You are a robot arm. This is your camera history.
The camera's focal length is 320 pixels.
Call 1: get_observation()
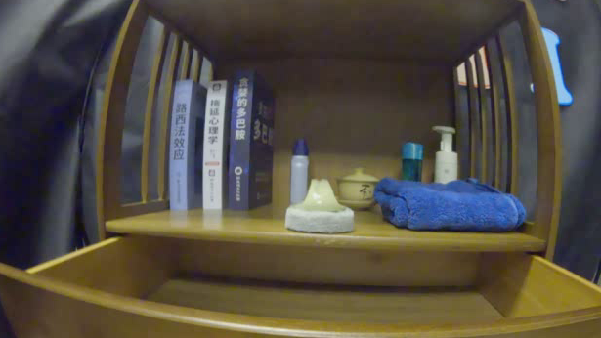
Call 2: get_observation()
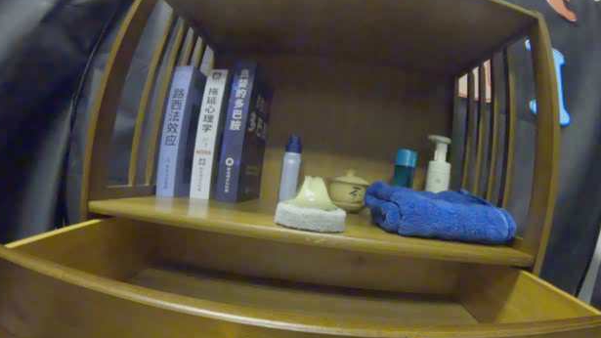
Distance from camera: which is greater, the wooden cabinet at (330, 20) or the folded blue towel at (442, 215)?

The wooden cabinet is the farther one.

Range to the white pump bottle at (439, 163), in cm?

I'd estimate 56.8cm.

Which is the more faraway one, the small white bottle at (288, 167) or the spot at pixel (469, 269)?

That's the small white bottle at (288, 167).

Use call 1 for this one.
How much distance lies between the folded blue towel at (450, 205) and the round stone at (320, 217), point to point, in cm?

About 15.6cm apart.

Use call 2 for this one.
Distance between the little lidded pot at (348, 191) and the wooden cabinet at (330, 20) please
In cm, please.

roughly 35.5cm

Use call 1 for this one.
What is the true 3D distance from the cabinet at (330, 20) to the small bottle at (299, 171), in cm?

Roughly 32.3cm in a straight line.

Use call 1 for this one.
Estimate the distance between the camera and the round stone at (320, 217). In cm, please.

It's about 32.6cm away.

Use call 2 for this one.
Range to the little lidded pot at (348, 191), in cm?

Maybe 54.8cm.

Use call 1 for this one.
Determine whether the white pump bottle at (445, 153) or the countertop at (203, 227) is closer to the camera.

That's the countertop.

